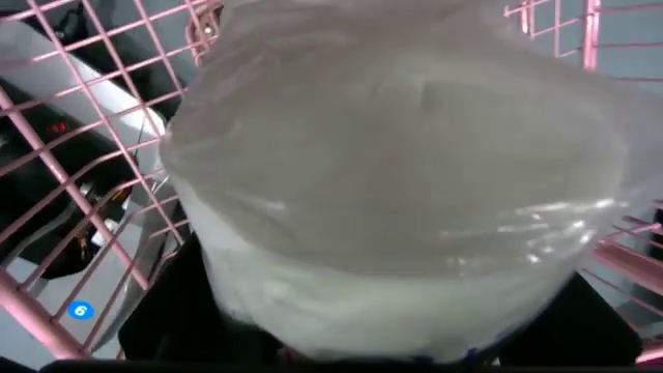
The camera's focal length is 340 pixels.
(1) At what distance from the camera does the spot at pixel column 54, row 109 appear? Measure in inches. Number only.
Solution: 22.2
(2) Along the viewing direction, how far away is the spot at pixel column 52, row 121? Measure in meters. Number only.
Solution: 0.573
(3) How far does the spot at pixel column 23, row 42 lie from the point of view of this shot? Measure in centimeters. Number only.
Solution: 51.0
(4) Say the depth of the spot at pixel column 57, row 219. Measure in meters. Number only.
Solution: 0.663
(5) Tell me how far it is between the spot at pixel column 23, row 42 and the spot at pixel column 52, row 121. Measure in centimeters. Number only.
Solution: 12.4
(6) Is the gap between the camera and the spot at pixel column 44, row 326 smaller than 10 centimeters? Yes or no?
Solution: no
